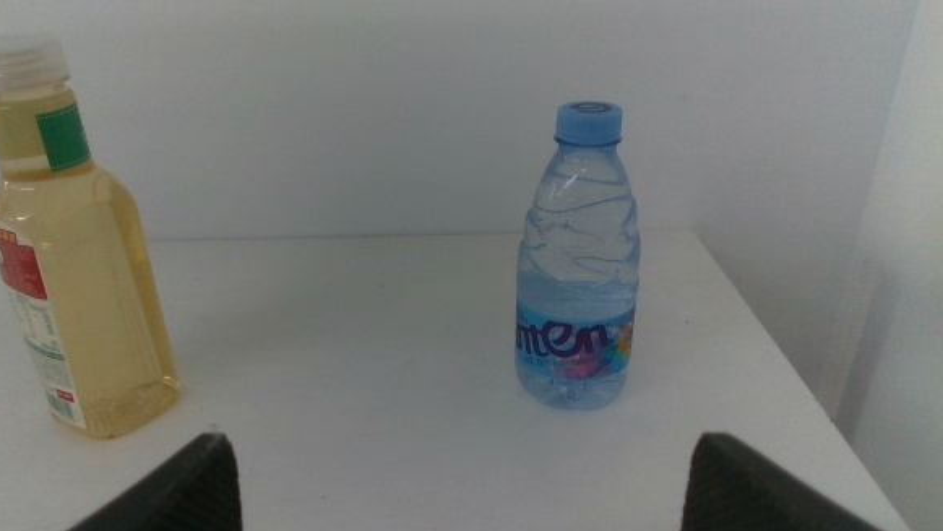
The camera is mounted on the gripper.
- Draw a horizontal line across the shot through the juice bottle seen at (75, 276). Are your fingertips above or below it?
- Below.
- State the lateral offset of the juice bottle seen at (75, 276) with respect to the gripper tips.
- 17.6 centimetres to the left.
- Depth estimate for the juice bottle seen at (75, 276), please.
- 35.7 centimetres.
